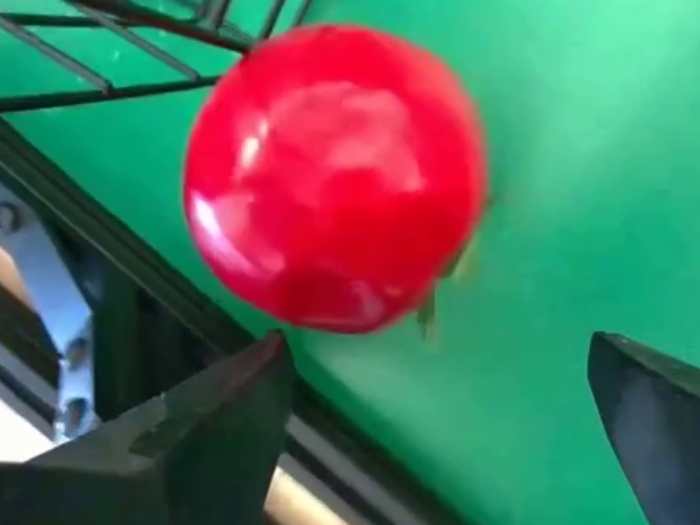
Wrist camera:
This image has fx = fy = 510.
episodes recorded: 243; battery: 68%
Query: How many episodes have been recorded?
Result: 243 episodes
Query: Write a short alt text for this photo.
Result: A shiny red tomato-like object on a green surface, seen between dark gripper fingers.
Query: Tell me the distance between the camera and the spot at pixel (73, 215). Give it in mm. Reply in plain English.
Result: 186 millimeters or so.
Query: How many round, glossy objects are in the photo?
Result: One
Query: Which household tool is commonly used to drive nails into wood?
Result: A hammer
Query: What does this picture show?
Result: It shows a close-up of a round red object resembling a tomato on a green surface, with black wire bars at the top left and dark gripper fingers at the lower edges.
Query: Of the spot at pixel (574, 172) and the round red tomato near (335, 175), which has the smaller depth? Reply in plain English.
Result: The round red tomato near (335, 175).
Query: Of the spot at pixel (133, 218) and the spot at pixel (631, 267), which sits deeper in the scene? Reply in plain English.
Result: I think the spot at pixel (133, 218).
